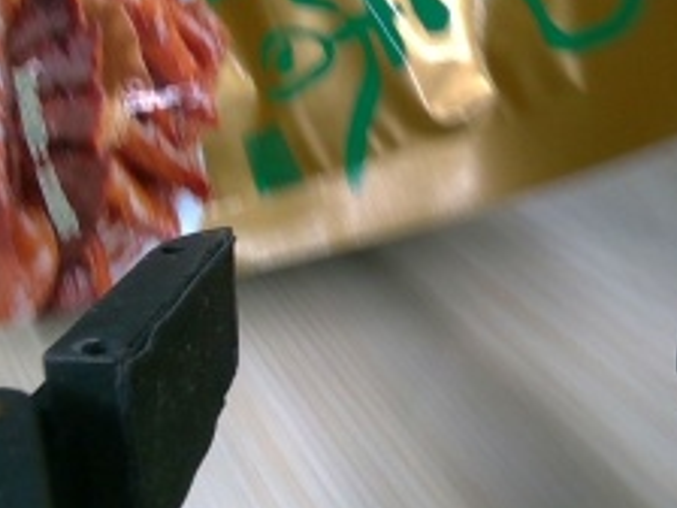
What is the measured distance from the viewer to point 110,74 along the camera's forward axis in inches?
5.90

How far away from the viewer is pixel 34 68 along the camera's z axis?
0.502 ft

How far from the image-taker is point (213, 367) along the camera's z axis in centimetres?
8.2

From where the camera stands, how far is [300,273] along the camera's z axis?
17.7cm

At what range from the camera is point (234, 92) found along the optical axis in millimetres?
148

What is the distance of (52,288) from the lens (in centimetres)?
16.7

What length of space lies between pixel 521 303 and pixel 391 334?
3.2cm

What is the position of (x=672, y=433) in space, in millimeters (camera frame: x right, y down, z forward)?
(67, 36, 128)

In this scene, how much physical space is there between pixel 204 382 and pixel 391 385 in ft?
0.26

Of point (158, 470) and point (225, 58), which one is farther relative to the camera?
point (225, 58)

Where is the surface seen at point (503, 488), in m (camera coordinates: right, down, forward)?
(0.034, 0.048, 0.134)

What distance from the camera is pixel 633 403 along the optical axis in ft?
0.44

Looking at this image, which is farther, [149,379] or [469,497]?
[469,497]

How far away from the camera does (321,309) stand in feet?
0.56

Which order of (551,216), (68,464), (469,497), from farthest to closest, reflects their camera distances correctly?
1. (551,216)
2. (469,497)
3. (68,464)

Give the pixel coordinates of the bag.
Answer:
(436,25)

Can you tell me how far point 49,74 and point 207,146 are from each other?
0.128 feet

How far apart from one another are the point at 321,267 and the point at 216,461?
2.11 inches
